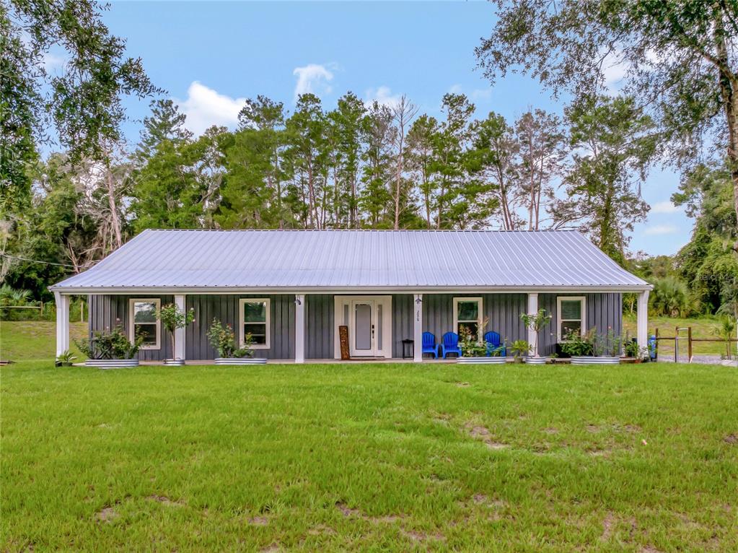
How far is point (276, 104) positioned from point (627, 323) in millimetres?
22494

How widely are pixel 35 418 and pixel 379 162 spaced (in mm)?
23297

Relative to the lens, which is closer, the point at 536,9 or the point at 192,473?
the point at 192,473

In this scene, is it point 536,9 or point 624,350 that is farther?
point 624,350

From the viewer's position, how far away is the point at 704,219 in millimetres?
29328

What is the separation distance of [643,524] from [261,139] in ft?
86.2

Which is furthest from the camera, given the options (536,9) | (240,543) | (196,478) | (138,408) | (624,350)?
(624,350)

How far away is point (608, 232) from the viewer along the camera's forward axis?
25781 mm

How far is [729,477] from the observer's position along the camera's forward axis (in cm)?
487

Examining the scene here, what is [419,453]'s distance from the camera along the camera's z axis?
17.9 feet

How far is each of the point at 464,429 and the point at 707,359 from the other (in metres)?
12.1

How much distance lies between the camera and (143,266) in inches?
594

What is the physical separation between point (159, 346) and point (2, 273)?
19823mm

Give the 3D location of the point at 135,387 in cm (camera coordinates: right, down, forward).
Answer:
(-454, 216, 942)

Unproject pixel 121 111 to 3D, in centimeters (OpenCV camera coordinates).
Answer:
(-308, -205, 602)

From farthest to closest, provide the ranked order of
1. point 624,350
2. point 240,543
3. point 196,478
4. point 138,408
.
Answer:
point 624,350 > point 138,408 > point 196,478 > point 240,543

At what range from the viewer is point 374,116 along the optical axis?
2784cm

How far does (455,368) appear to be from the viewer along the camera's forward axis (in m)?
11.9

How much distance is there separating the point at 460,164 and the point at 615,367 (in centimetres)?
1689

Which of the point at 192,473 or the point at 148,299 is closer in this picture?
the point at 192,473

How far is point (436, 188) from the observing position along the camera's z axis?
26719 mm

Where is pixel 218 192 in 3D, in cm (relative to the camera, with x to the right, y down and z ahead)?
(-952, -533, 3069)

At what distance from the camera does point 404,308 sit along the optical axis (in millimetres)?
14922
